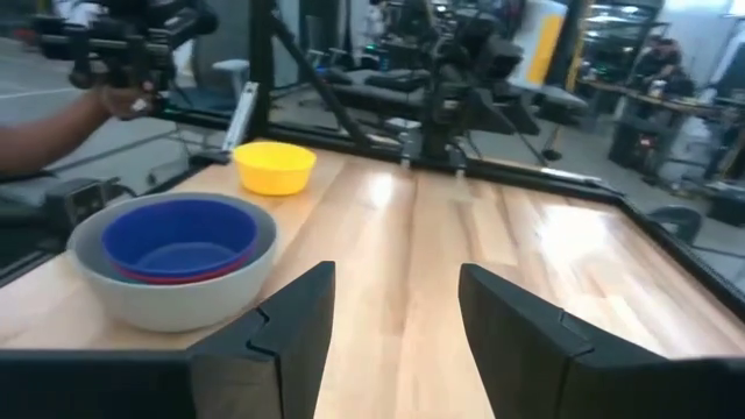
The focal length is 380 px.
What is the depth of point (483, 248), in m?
0.506
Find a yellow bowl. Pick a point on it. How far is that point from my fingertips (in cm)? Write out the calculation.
Where the fingertips would meet: at (407, 275), depth ≈ 10.9 cm
Yellow bowl: at (285, 174), depth ≈ 53.2 cm
Forward = object depth - fingertip depth = 53.2 - 10.9 = 42.3 cm
Right of the fingertips ≈ -13.0 cm
Down from the fingertips ≈ -7.1 cm
Total distance = √(forward² + right² + down²) = √(42.3² + (-13.0)² + (-7.1)²) = 44.8 cm
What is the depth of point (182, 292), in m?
0.277
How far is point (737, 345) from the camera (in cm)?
40.6
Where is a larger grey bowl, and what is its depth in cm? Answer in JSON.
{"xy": [184, 307], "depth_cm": 28.5}
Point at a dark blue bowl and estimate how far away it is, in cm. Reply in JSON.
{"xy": [179, 239], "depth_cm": 37.8}
